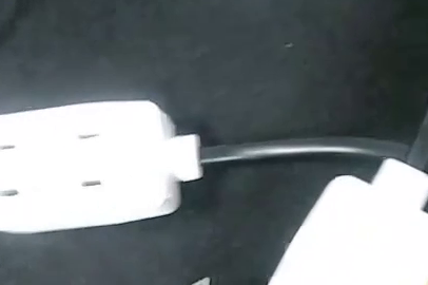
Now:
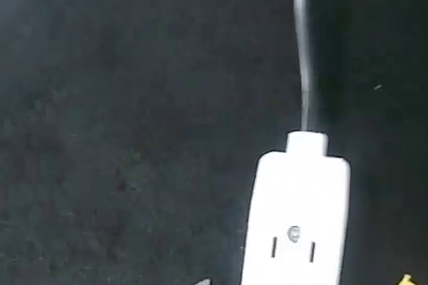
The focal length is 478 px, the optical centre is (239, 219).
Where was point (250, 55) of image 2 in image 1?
out of view
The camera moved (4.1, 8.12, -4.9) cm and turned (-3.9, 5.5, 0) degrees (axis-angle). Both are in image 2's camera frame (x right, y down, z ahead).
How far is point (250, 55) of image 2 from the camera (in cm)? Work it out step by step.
In image 1: out of view, so can't triangulate
Depth ≈ 16.8 cm
